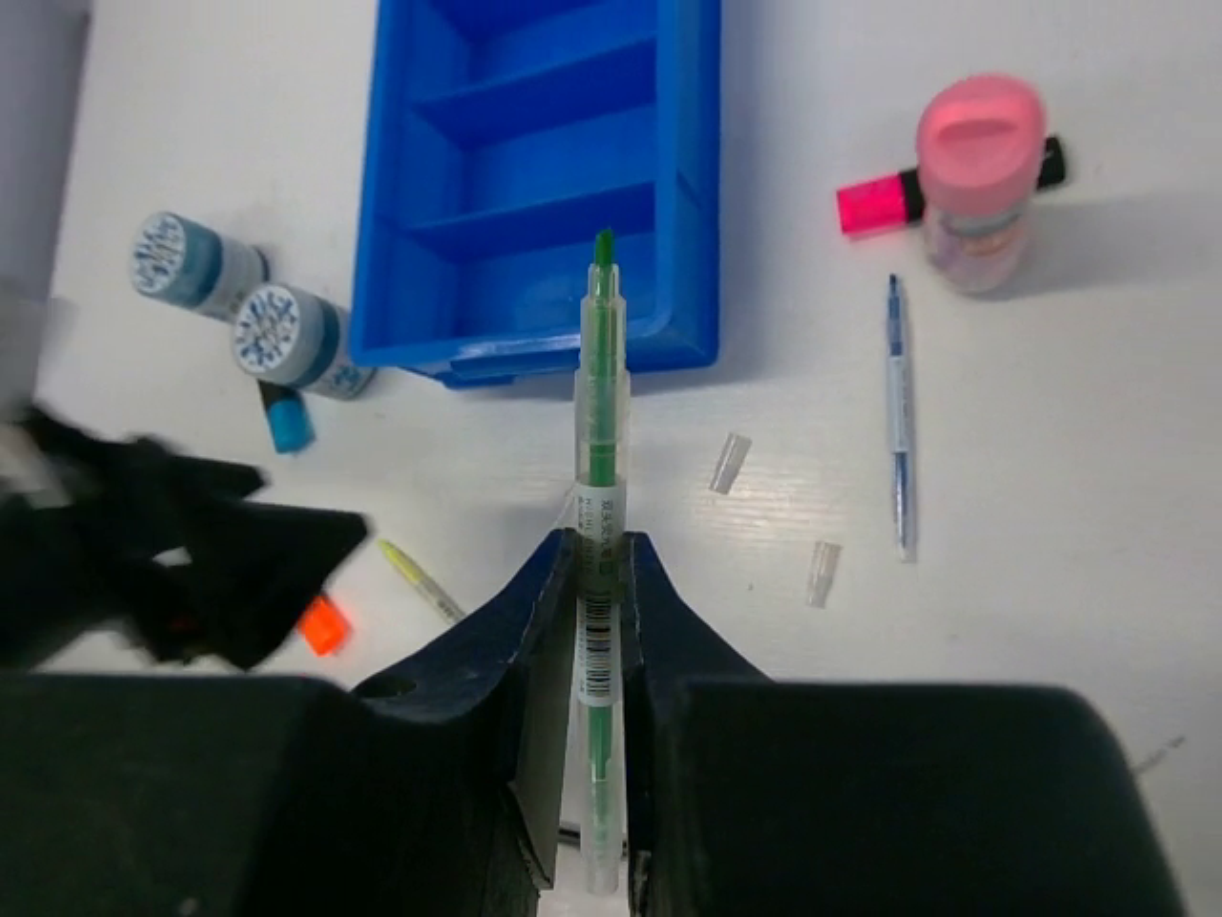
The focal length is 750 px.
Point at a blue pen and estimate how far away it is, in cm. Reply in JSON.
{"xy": [898, 348], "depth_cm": 37.3}
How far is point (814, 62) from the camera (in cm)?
41.8
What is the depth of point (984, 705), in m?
0.033
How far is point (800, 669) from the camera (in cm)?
37.7
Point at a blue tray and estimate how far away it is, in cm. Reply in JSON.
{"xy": [537, 125], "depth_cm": 47.9}
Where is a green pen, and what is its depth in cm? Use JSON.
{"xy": [600, 392], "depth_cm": 13.3}
